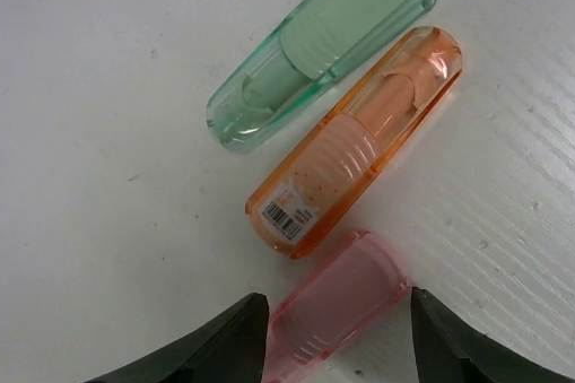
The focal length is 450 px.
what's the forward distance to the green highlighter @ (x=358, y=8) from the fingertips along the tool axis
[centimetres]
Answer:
Around 5.3 cm to go.
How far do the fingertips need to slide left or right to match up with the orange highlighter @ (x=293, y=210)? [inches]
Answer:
0.6 in to the left or so.
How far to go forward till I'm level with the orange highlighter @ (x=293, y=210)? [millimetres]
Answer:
About 17 mm, forward only.
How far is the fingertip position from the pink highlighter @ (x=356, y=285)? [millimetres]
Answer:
The fingertips are 12 mm from the pink highlighter @ (x=356, y=285).
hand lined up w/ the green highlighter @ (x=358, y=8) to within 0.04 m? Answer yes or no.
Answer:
no
